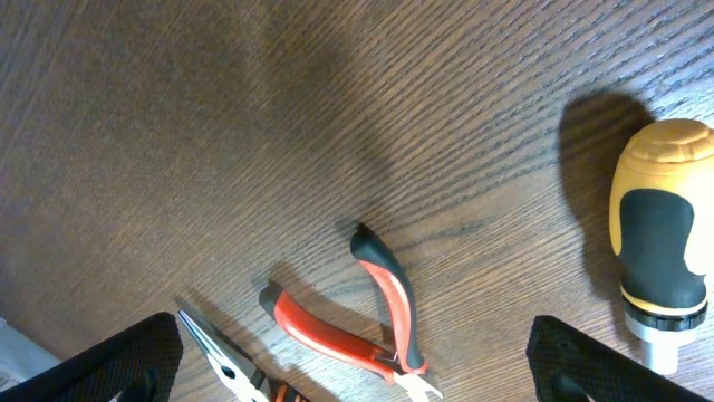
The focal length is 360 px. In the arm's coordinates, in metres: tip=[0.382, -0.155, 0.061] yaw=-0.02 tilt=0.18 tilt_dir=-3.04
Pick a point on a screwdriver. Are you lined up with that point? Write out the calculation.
Screwdriver: at (663, 183)
Spot straight below the gripper: (383, 212)
Error right in the picture ~ 0.084 m
Error up in the picture ~ 0.032 m
Picture right, in the arm's axes = (cos(yaw), sin(yaw)) = (cos(-0.02), sin(-0.02)) = (1.000, -0.020)
Picture up, in the arm's axes = (-sin(yaw), cos(yaw)) = (0.020, 1.000)
Move = error right * picture right + error up * picture up = 0.084 * (1.000, -0.020) + 0.032 * (0.020, 1.000) = (0.085, 0.030) m
Target = tip + move = (0.382, -0.155) + (0.085, 0.030) = (0.467, -0.125) m
Distance to move = sqrt(0.085**2 + 0.030**2) = 0.090 m
Lined up (within 0.02 m)? 0.090 >= 0.02, so no
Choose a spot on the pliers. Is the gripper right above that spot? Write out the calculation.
Pliers: at (316, 334)
Spot straight below the gripper: (383, 212)
Error right in the picture ~ -0.031 m
Error up in the picture ~ -0.070 m
Picture right, in the arm's axes = (cos(yaw), sin(yaw)) = (cos(-0.02), sin(-0.02)) = (1.000, -0.020)
Picture up, in the arm's axes = (-sin(yaw), cos(yaw)) = (0.020, 1.000)
Move = error right * picture right + error up * picture up = -0.031 * (1.000, -0.020) + (-0.070) * (0.020, 1.000) = (-0.032, -0.069) m
Target = tip + move = (0.382, -0.155) + (-0.032, -0.069) = (0.350, -0.224) m
Distance to move = sqrt((-0.032)**2 + (-0.069)**2) = 0.076 m
Lined up (within 0.02 m)? 0.076 >= 0.02, so no
